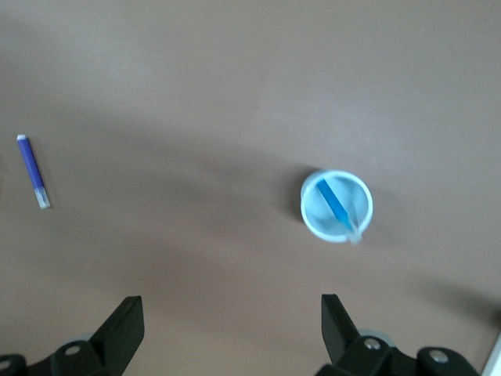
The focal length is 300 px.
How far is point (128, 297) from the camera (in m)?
0.145
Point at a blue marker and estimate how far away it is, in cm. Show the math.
Position in the image: (23, 142)
Edges: (21, 135), (46, 207)
Apparent span = sqrt((46 - 21)^2 + (207 - 135)^2) = 76 px
Real span ≈ 13.4 cm
Depth = focal length * real span / apparent span = 300 * 13.4 / 76 = 52.9 cm
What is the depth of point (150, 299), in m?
0.554
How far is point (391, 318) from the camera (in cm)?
49.8
